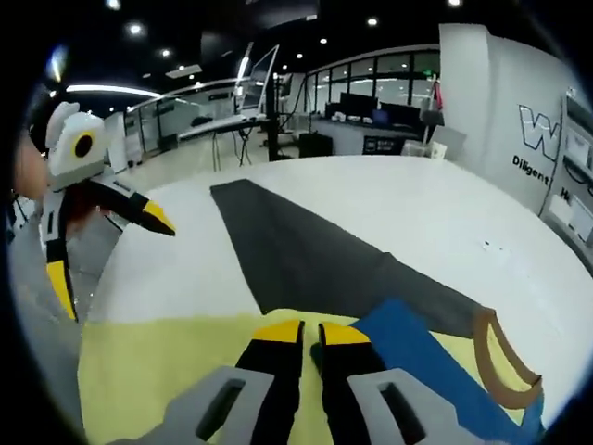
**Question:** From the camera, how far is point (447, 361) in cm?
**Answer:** Around 10.0 cm.

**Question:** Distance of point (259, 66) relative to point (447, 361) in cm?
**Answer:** Around 87.1 cm.

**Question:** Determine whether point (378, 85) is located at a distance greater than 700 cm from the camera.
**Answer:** Nope.

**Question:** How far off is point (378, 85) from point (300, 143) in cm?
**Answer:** Around 257.6 cm.

